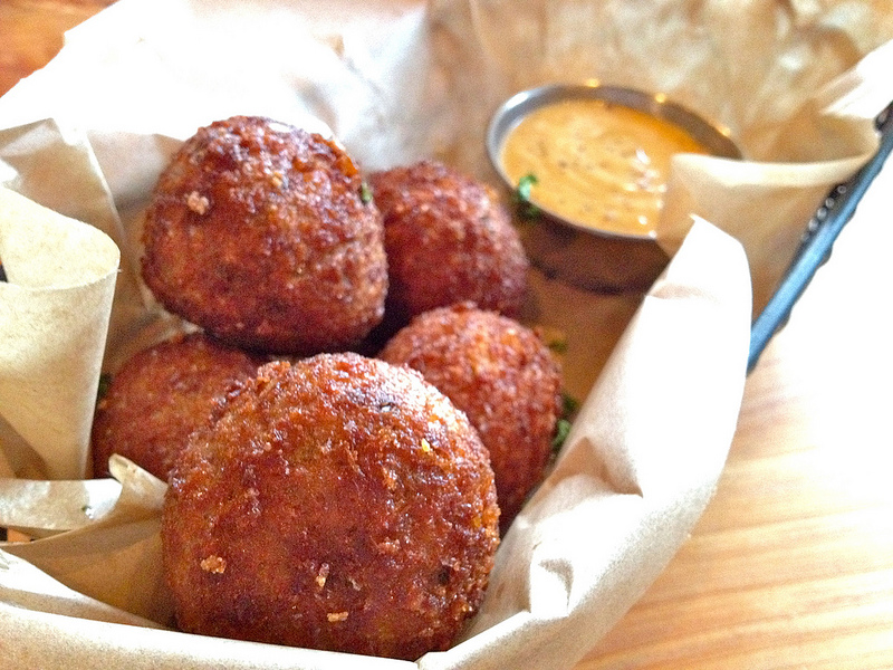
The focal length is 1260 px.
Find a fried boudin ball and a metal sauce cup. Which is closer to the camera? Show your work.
Fried boudin ball: at (333, 514), depth ≈ 18.9 cm
Metal sauce cup: at (585, 240), depth ≈ 28.0 cm
Comparison: 18.9 < 28.0
Answer: fried boudin ball
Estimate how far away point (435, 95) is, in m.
0.297
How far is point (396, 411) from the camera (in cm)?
19.6
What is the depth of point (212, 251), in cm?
22.4
